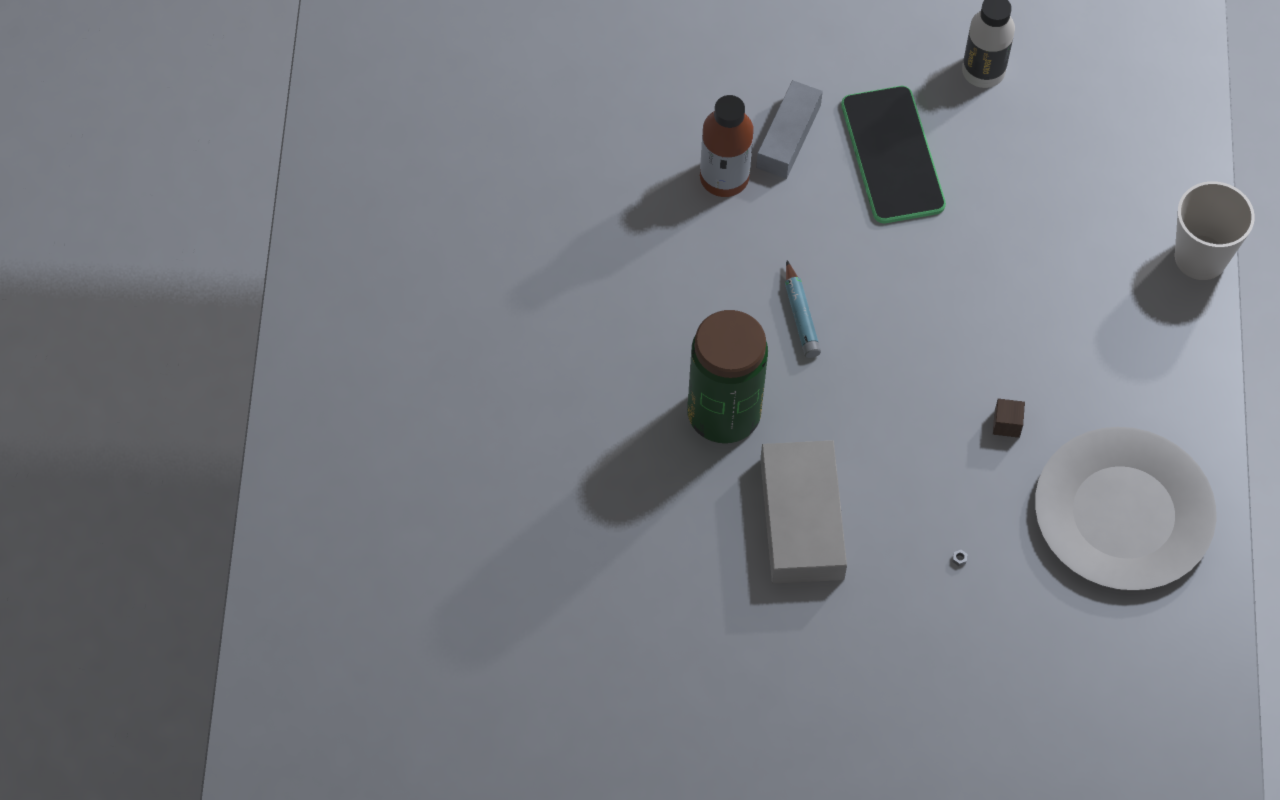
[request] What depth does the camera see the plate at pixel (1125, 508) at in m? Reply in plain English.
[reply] The camera is 2.94 metres from the plate at pixel (1125, 508).
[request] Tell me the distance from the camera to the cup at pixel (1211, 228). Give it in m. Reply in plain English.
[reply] It's about 3.07 metres away.
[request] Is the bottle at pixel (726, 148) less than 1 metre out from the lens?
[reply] no
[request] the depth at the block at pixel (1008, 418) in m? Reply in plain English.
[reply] 2.96 metres from the camera.
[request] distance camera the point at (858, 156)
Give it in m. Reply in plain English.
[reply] 3.11 metres or so.
